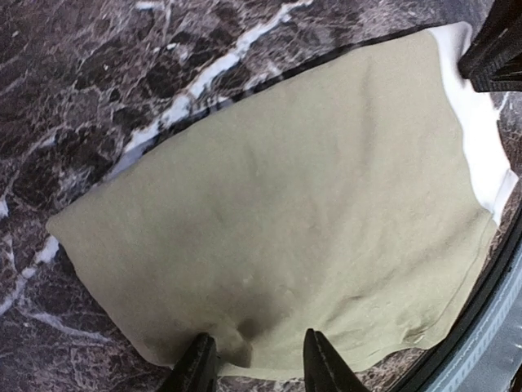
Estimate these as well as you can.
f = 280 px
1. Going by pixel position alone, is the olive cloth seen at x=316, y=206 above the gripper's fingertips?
yes
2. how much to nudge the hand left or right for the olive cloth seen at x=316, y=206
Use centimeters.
2.1 centimeters right
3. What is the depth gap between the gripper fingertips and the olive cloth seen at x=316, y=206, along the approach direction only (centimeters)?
3.4 centimeters
